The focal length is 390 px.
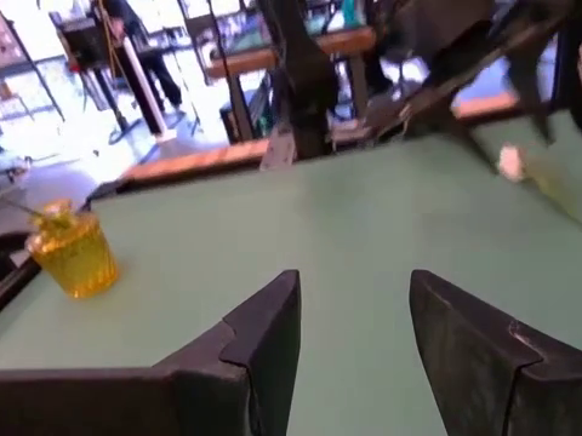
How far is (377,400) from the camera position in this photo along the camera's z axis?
0.255m

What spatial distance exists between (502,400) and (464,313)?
19 mm

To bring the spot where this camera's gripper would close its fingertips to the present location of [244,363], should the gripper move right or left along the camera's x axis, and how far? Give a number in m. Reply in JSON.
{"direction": "left", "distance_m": 0.025}

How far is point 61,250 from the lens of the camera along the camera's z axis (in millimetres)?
419

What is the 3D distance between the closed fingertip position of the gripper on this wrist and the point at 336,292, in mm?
252

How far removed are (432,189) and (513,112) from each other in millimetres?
232

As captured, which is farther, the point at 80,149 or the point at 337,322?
the point at 80,149

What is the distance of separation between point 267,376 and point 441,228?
0.362 meters

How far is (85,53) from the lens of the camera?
3.555 m

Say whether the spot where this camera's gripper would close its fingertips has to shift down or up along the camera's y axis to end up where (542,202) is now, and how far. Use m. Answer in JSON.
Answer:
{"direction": "up", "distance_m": 0.036}

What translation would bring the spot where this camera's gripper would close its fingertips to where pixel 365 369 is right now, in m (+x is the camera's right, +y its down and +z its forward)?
(0.036, 0.089, 0.169)

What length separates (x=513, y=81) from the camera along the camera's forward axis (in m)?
0.295

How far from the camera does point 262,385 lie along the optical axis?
66 mm

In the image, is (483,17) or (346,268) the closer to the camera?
(483,17)

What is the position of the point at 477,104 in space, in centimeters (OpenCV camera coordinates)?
(30.1, -18.3, 61.3)

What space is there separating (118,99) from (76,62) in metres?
0.701

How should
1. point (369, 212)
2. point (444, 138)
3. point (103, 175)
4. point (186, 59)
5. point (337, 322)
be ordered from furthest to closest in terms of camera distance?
point (186, 59) → point (103, 175) → point (444, 138) → point (369, 212) → point (337, 322)

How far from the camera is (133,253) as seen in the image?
19.88 inches

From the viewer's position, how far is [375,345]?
293 mm

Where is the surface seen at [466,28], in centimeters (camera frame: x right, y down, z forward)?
(12.3, -13.3, 26.7)

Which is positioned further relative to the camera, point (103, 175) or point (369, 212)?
point (103, 175)

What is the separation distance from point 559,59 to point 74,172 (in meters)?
3.860

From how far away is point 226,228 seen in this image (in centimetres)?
50.0

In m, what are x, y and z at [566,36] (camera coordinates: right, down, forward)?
(0.350, -0.230, 0.471)

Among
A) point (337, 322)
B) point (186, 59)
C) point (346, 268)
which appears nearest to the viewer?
point (337, 322)

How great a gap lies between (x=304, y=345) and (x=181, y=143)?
3.527 metres

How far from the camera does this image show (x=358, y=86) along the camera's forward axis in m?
1.785
